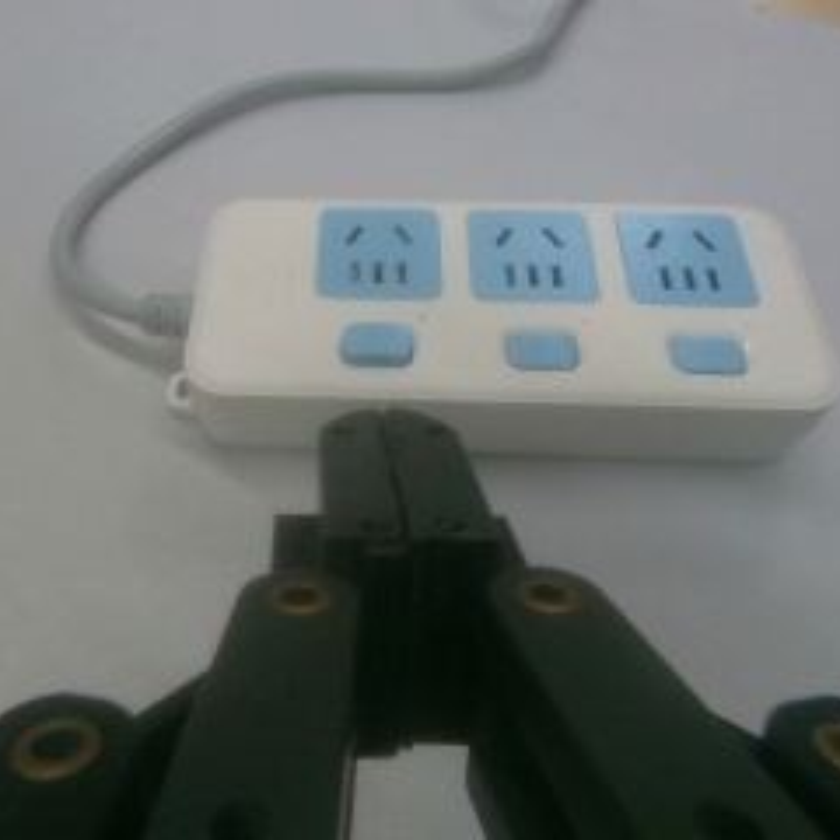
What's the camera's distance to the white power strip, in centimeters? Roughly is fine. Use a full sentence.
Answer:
The z-distance from the camera to the white power strip is 20cm.
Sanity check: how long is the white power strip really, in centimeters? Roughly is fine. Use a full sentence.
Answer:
The physical length of the white power strip comes to roughly 16cm.
